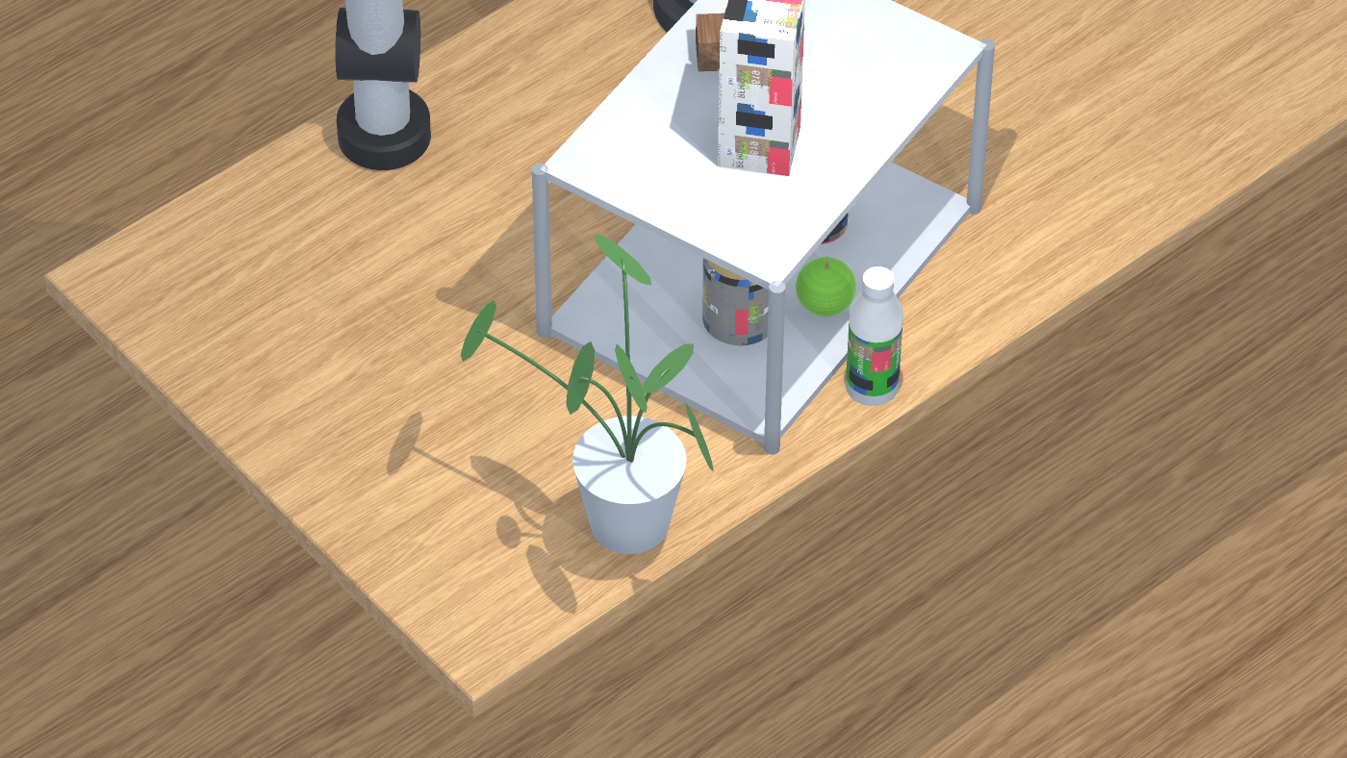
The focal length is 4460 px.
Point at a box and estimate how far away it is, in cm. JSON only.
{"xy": [760, 85], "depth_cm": 415.8}
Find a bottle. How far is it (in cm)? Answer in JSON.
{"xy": [875, 340], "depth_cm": 429.7}
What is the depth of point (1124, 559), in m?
5.07
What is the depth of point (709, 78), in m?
4.33
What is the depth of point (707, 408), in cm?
435.6
